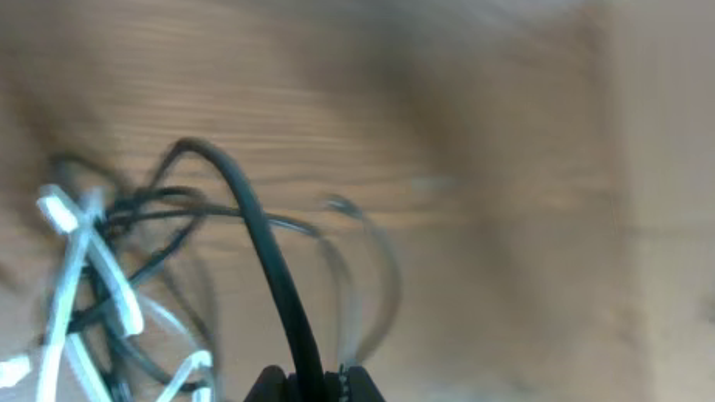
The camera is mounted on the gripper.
Of the spot at (153, 102) and the spot at (465, 297), which one is farther from the camera? -> The spot at (465, 297).
Need the farther of the spot at (172, 79) and the spot at (508, 395) from the camera. -> The spot at (508, 395).
how far away is the spot at (88, 102) from the camera in this shot -> 30.4 centimetres.
I'd like the distance from the camera to the spot at (201, 169). -> 35.2 centimetres.
Distance from the spot at (153, 102) to the spot at (406, 102)? -> 26.2 centimetres.
the depth at the spot at (406, 102)? -> 51.5 centimetres.
